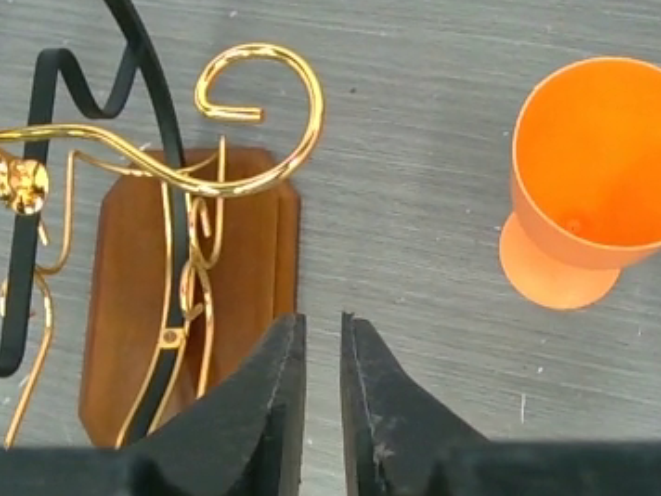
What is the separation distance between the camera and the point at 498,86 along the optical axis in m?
0.483

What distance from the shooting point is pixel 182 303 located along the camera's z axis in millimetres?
445

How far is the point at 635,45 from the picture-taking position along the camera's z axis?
1.556 ft

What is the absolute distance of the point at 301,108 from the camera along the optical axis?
0.503 m

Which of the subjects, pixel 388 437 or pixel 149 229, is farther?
pixel 149 229

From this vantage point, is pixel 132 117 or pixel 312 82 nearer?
pixel 312 82

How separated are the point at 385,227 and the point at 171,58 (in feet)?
0.668

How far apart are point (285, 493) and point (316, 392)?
0.346 m

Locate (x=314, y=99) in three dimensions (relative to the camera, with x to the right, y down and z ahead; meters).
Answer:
(-0.004, -0.043, 0.209)

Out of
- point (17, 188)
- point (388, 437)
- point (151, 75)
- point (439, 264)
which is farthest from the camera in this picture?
point (439, 264)

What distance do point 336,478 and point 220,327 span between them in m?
0.117

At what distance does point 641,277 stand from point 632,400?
0.241ft

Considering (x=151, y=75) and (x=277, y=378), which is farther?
(x=151, y=75)

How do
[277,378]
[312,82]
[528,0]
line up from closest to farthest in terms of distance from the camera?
[277,378] → [312,82] → [528,0]

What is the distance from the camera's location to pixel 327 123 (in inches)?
19.57

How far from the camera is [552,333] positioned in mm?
440

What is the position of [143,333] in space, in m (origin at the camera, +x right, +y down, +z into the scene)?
(-0.118, 0.054, 0.464)

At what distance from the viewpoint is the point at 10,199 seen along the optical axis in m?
0.270

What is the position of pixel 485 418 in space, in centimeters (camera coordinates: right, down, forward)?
(9.2, 10.2, 43.4)

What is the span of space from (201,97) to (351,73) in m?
0.300

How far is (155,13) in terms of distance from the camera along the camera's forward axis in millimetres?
541

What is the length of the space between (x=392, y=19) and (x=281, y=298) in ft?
0.689

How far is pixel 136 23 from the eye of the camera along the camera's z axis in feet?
1.295
